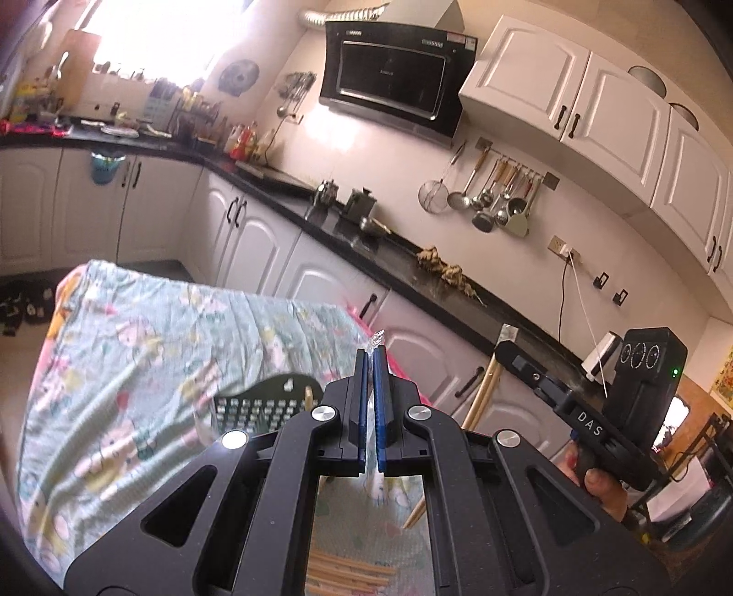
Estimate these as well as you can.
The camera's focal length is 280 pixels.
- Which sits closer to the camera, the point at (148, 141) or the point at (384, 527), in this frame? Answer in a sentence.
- Between the point at (148, 141) and the point at (384, 527), the lens is nearest to the point at (384, 527).
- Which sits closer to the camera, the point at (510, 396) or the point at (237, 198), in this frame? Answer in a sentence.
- Between the point at (510, 396) and the point at (237, 198), the lens is nearest to the point at (510, 396).
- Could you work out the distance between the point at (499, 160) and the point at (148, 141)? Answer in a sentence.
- Taking depth into account, the point at (499, 160) and the point at (148, 141) are 1820 millimetres apart.
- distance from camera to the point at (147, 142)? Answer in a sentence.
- In this image, the depth of the point at (147, 142) is roughly 966 millimetres.
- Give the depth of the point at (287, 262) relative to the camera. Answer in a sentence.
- Looking through the camera, the point at (287, 262) is about 1060 millimetres away.
